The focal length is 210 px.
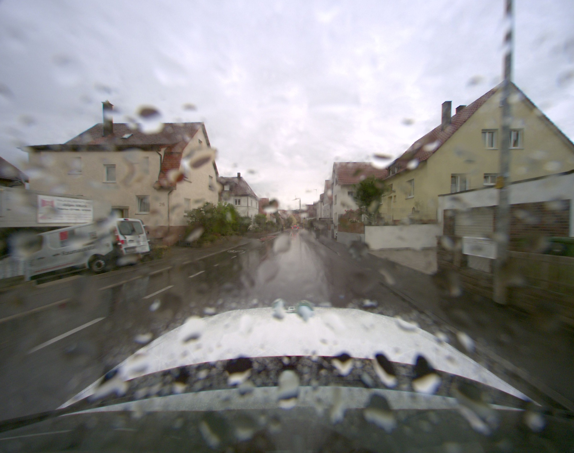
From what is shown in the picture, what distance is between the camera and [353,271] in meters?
7.26

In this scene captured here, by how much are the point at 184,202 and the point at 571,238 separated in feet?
64.4

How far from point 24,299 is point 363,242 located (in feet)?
40.4

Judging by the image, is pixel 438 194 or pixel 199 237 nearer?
pixel 438 194

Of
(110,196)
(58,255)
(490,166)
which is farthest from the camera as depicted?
(110,196)

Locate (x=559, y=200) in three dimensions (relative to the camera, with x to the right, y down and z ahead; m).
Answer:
(8.12, -0.75, 6.50)

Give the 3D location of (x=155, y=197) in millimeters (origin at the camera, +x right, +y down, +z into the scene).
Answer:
(-9642, -1937, 15308)

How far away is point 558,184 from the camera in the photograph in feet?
21.5

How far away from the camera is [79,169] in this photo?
15.6 meters

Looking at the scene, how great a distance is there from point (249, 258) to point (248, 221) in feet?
22.5

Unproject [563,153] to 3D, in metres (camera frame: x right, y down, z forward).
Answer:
(16.99, -4.40, 13.37)

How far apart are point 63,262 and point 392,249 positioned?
568 inches

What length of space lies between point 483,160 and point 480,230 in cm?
679

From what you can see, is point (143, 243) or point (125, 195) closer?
point (143, 243)

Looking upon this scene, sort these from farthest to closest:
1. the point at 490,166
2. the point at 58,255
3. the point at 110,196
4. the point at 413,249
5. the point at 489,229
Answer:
the point at 110,196, the point at 490,166, the point at 413,249, the point at 489,229, the point at 58,255

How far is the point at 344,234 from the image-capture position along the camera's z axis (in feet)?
55.8

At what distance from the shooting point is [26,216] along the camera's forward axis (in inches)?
293

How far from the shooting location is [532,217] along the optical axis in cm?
724

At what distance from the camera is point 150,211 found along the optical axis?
603 inches

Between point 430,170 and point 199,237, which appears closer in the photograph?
point 430,170

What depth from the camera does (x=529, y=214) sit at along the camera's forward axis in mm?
7372

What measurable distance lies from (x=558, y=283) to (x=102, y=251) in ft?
38.6

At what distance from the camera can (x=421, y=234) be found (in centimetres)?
1180
